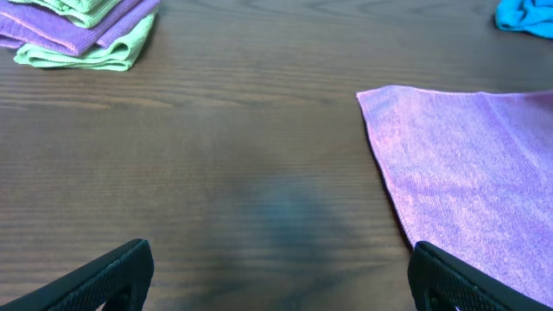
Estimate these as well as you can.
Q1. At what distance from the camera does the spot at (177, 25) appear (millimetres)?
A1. I'd estimate 391 mm.

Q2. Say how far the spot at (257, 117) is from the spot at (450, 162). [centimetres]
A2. About 20.5 cm, straight-line.

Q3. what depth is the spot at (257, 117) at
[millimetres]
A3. That's 297 mm.

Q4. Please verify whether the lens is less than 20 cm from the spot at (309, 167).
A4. No.

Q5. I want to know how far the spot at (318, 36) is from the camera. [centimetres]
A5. Roughly 41.3 cm from the viewpoint.

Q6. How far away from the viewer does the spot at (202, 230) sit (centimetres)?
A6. Roughly 21.6 cm from the viewpoint.

